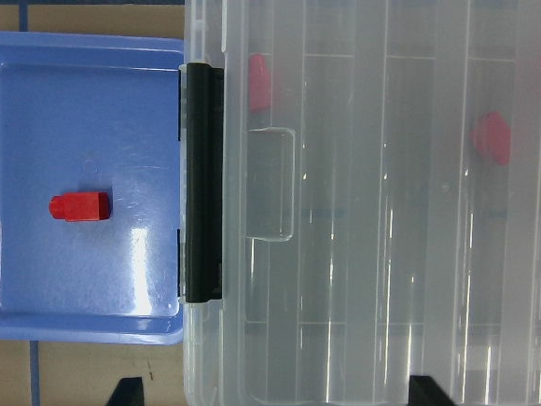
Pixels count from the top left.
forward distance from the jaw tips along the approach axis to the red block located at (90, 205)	0.309 meters
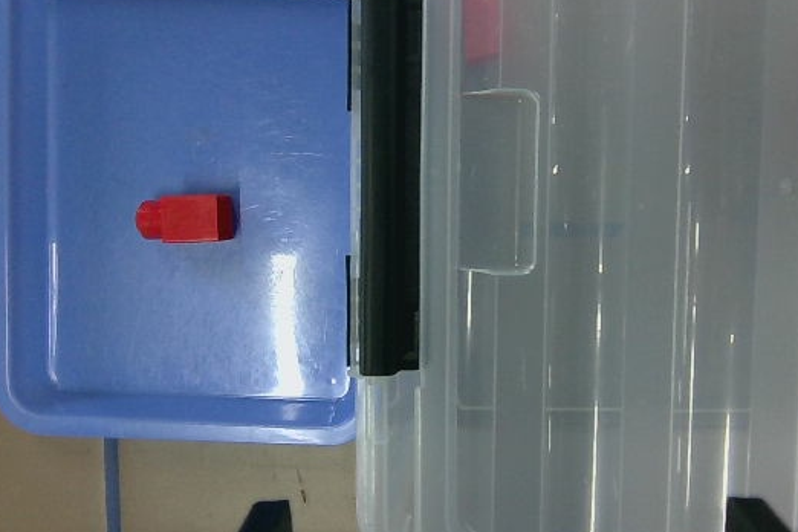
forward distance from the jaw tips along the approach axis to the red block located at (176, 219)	0.308 meters
